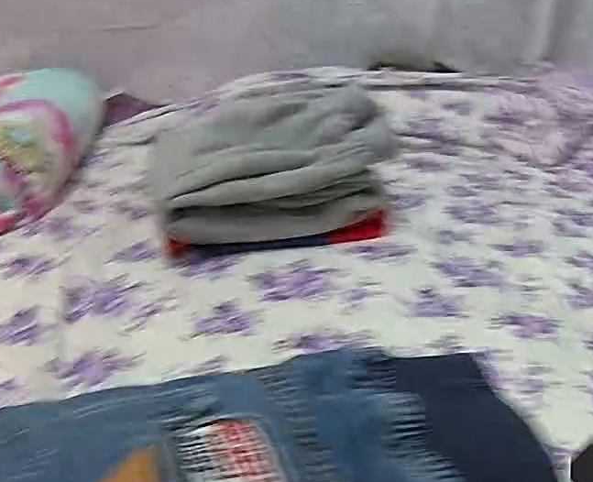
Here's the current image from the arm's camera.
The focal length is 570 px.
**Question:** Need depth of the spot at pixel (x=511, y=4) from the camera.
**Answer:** 94.3cm

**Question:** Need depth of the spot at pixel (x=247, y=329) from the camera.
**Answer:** 38.5cm

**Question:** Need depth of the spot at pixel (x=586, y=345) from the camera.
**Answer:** 37.2cm

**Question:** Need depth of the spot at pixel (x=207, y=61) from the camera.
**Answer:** 91.1cm

